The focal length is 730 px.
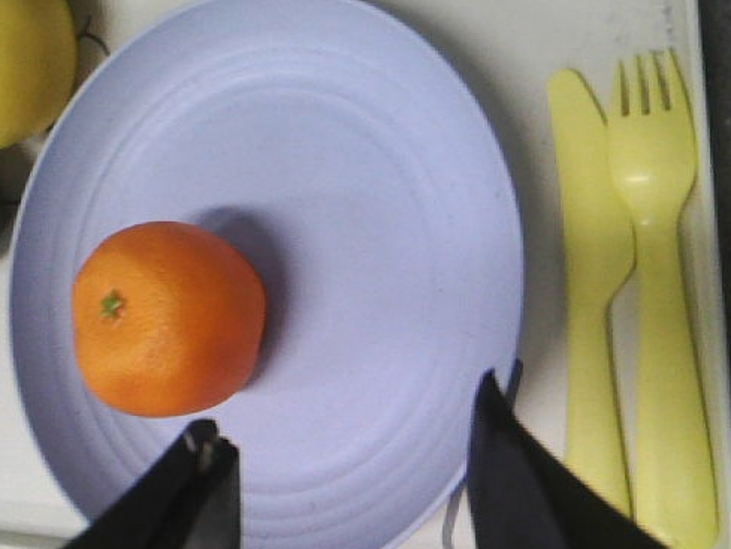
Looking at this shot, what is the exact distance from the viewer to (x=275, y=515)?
28.2 cm

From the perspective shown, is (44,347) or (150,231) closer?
(150,231)

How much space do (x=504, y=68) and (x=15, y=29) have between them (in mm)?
199

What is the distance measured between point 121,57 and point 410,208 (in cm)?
14.5

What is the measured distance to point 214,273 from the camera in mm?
251

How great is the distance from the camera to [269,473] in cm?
28.7

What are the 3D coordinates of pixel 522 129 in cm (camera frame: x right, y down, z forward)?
(5.5, -5.1, 26.1)

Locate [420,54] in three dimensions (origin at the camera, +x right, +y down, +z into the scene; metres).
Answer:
(0.021, -0.083, 0.277)

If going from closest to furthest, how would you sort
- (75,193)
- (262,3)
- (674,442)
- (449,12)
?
(674,442) → (449,12) → (262,3) → (75,193)

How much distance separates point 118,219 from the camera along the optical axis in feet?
1.086

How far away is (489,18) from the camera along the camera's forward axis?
269mm

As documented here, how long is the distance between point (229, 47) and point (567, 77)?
142 millimetres

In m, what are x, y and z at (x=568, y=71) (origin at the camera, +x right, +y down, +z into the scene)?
(0.069, -0.069, 0.253)

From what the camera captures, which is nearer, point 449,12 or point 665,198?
point 665,198

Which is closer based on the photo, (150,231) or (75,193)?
(150,231)

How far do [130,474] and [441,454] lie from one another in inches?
5.31

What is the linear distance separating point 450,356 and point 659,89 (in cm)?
11.0

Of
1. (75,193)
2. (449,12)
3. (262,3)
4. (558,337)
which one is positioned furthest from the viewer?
(75,193)

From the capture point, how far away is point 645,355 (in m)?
0.234

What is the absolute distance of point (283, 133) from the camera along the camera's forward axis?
30.0cm

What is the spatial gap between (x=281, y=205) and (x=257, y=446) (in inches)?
3.80

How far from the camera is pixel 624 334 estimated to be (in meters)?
0.238

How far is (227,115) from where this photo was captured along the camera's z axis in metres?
0.312
